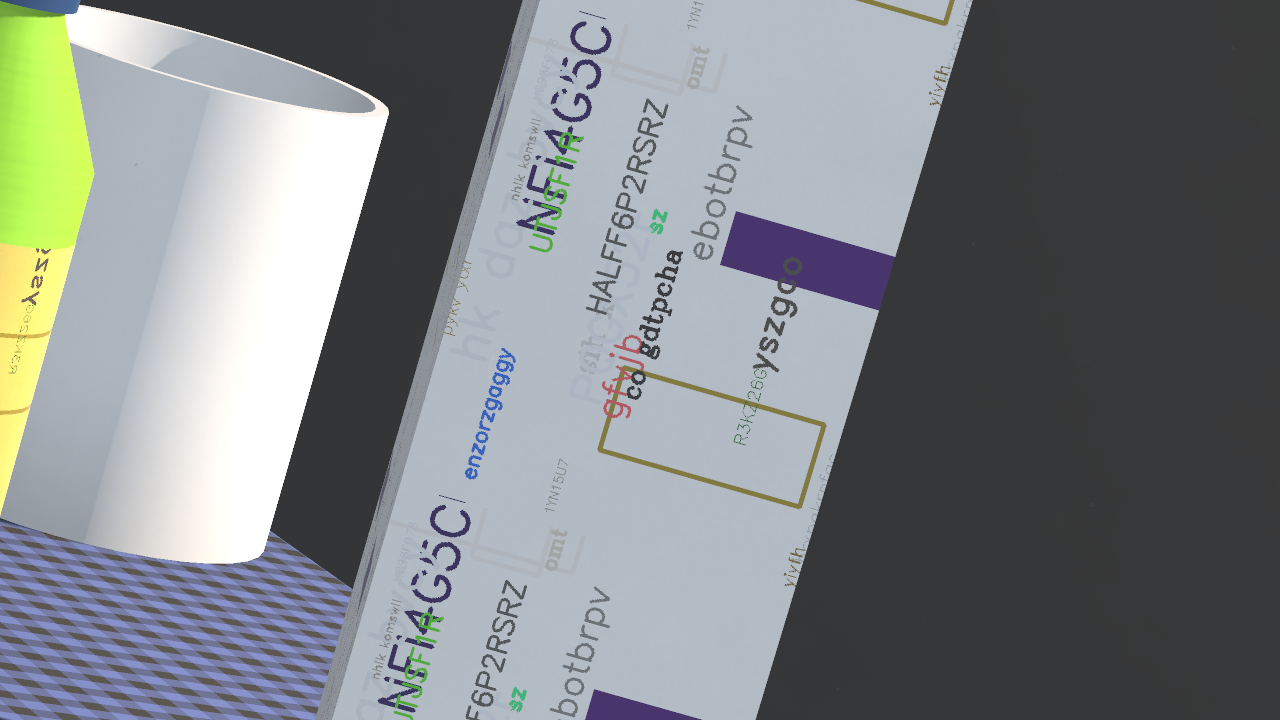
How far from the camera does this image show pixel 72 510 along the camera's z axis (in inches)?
46.41

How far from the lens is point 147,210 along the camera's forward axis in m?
1.168

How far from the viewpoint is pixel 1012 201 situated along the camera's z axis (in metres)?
3.429

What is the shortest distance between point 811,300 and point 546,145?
0.048 m

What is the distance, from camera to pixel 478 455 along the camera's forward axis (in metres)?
0.864

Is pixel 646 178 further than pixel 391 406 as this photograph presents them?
No

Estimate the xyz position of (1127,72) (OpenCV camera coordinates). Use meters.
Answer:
(0.299, -0.176, 3.397)

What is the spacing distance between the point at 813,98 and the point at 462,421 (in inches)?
2.93

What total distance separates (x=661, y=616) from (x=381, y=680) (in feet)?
0.148

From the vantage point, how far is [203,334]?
117.7 cm

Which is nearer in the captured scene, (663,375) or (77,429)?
(663,375)

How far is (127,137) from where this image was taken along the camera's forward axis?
116.6 centimetres

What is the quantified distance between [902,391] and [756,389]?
102.49 inches

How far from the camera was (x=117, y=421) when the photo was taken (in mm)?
1176

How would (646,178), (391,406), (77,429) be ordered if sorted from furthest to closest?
(391,406) > (77,429) > (646,178)

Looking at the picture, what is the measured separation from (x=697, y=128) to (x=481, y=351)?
1.90 inches

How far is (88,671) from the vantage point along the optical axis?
1.073 meters

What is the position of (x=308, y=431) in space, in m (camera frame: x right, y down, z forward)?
(-0.217, 0.047, 3.621)

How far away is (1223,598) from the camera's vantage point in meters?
3.387

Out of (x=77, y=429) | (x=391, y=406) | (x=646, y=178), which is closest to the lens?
(x=646, y=178)

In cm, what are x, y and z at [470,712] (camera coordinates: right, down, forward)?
(-2.7, 5.5, 87.1)

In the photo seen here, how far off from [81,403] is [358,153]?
0.265 ft
